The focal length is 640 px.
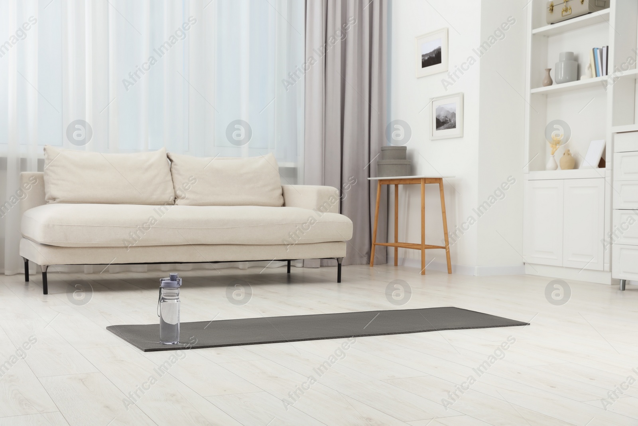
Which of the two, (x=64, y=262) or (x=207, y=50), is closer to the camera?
(x=64, y=262)

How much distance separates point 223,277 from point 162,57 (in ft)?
5.37

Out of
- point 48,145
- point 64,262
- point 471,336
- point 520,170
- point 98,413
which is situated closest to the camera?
point 98,413

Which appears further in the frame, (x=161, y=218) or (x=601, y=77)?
(x=601, y=77)

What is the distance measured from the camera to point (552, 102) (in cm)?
471

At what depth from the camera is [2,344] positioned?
2.10 m

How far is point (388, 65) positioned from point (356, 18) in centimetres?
50

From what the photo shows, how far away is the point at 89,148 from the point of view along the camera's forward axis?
4.29 meters

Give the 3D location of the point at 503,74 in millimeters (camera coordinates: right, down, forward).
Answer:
(1327, -1000, 4617)

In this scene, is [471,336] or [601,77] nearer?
[471,336]

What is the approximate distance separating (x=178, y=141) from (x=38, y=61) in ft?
3.41

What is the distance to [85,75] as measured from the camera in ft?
14.1

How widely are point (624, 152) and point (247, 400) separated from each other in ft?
10.2

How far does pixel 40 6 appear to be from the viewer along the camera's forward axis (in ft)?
13.6

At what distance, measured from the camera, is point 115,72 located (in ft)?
14.4

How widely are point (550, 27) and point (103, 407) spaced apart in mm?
4066

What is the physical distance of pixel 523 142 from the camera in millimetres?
4707

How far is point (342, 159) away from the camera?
520 cm

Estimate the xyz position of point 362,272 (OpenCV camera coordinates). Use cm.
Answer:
(32, 43, 468)

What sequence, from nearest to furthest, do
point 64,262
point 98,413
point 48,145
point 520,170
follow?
point 98,413, point 64,262, point 48,145, point 520,170

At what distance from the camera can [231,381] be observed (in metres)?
1.69

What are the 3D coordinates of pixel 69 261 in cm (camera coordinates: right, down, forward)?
(-130, 25, 333)

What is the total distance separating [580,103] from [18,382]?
405 cm
